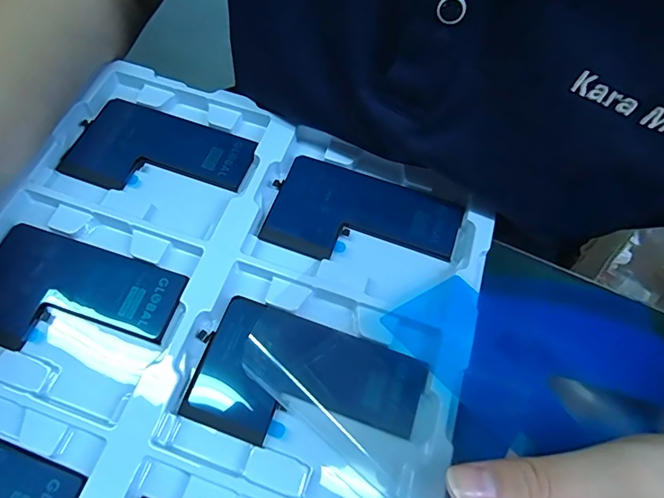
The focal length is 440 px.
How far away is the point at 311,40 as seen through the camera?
22.7 cm

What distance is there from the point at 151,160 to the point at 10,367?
0.138m

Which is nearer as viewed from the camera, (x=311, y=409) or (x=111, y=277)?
(x=311, y=409)

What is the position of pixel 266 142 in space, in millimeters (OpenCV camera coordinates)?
(-42, -68, 278)

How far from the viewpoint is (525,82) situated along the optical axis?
198 mm

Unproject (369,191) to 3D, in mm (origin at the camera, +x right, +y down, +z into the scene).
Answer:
(23, -36, 276)

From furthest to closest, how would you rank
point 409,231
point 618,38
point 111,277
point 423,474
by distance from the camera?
1. point 409,231
2. point 111,277
3. point 423,474
4. point 618,38

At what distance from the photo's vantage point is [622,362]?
25.0 cm

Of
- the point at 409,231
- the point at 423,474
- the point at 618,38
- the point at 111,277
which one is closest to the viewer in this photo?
the point at 618,38

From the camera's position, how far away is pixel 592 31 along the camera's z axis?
0.179 meters

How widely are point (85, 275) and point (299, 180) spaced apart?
5.29 inches

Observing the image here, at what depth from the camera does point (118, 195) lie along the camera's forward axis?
0.261 m

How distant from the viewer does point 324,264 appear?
0.252 meters

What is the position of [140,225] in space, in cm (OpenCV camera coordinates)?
(-10.9, -1.4, 24.7)

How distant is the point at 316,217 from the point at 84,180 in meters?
0.144

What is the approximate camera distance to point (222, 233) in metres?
0.247

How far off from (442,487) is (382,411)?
0.133 feet

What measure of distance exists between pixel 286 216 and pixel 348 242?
0.040 m

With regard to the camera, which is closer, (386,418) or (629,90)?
(629,90)

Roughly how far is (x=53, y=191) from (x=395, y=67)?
0.207 metres

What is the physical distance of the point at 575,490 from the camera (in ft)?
0.486

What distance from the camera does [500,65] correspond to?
196mm
